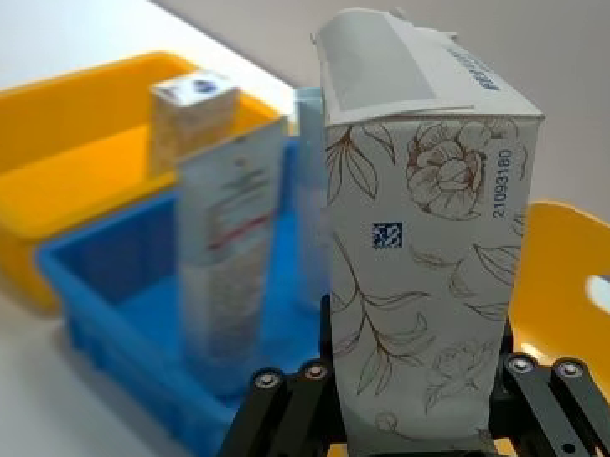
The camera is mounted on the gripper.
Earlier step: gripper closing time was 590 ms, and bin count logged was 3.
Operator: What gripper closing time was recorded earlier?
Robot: The recorded gripper closing time was 590 ms.
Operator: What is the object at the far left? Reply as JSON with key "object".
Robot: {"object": "yellow plastic bin"}
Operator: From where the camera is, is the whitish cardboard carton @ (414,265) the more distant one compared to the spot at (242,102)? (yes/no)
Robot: no
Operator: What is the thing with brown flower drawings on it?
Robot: A cardboard box
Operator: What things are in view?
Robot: In view are a floral box held in a black gripper, a blue bin with packages in it, a yellow bin with a small box, and another yellow-orange container at the right.
